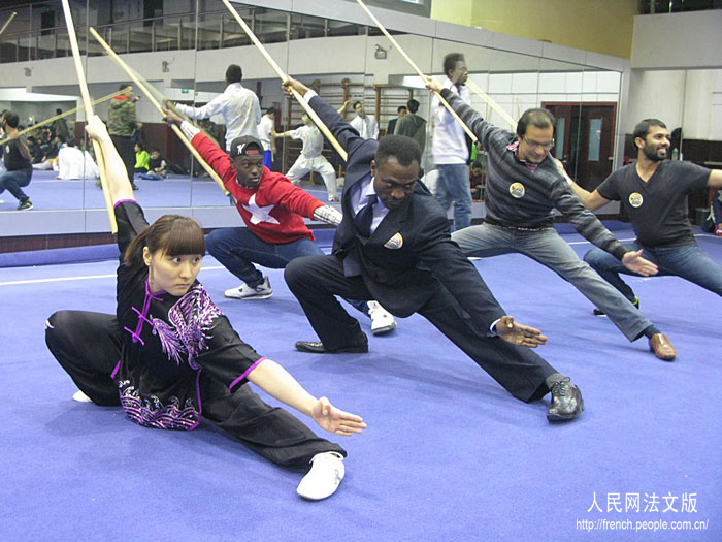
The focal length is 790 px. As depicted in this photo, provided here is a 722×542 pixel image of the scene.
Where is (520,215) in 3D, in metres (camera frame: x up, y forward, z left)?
(0.31, 4.36, -0.88)

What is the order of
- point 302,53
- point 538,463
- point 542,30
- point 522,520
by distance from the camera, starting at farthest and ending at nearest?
1. point 542,30
2. point 302,53
3. point 538,463
4. point 522,520

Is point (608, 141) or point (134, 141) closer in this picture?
point (134, 141)

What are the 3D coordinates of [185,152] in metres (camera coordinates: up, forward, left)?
(1.15, 7.64, 1.70)

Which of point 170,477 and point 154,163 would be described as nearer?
point 170,477

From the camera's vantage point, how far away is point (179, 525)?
6.94ft

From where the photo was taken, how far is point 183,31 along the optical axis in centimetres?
747

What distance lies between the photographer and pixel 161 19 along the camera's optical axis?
7359 mm

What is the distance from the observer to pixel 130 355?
2.73 meters

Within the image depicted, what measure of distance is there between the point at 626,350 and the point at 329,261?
1711 millimetres

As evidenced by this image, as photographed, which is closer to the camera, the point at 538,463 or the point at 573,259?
the point at 538,463

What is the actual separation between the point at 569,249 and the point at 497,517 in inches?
92.4

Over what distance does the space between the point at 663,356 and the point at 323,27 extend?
550cm

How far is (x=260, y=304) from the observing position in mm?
4965

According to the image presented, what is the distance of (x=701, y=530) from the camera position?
2189mm

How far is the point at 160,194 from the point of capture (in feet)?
24.1

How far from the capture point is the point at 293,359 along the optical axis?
3.77m

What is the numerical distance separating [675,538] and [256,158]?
3.14 meters

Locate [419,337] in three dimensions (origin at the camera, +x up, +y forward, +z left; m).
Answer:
(-0.37, 4.38, -0.32)

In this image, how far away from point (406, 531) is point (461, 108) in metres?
3.23

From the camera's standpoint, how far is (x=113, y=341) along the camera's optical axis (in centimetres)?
280

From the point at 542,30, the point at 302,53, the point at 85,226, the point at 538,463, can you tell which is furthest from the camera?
the point at 542,30

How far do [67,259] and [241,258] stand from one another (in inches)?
80.2
